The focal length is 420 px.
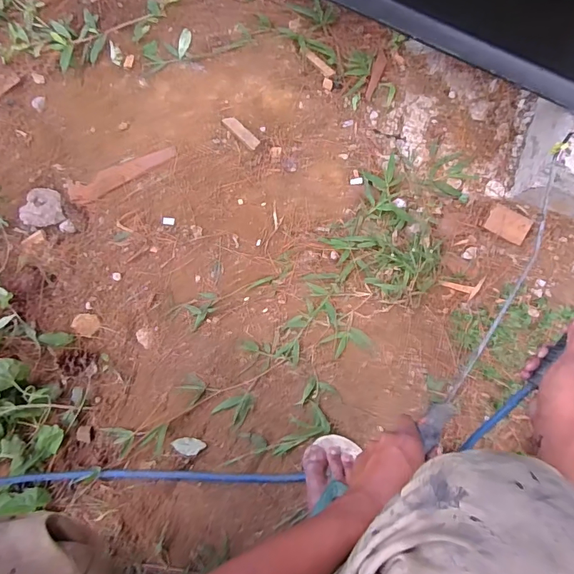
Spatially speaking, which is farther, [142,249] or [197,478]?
[142,249]

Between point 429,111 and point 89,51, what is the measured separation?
0.62 metres

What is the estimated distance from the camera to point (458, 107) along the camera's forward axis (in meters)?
0.73

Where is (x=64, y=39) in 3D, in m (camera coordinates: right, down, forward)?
(-0.406, -0.451, 0.771)

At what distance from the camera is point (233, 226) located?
0.70m

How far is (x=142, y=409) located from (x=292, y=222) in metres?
0.39

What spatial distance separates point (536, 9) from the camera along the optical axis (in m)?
0.71

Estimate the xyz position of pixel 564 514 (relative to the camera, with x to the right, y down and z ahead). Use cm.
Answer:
(15.8, 13.0, 24.1)

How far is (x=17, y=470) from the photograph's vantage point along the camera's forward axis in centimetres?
64.4

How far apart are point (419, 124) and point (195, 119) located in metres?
0.38

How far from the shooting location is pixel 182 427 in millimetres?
650

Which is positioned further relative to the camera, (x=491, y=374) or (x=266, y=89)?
(x=266, y=89)

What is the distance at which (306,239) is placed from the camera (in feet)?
2.32

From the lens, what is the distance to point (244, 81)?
0.73 metres

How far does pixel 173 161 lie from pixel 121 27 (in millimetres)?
278

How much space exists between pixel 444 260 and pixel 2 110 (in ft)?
2.68

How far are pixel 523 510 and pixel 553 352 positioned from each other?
35.6 centimetres

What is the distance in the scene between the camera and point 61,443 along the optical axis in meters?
0.66

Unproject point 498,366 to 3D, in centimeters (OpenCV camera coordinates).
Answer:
(33.1, 12.4, 66.0)

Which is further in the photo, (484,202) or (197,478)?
(484,202)

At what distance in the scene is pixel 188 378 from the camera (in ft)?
2.18
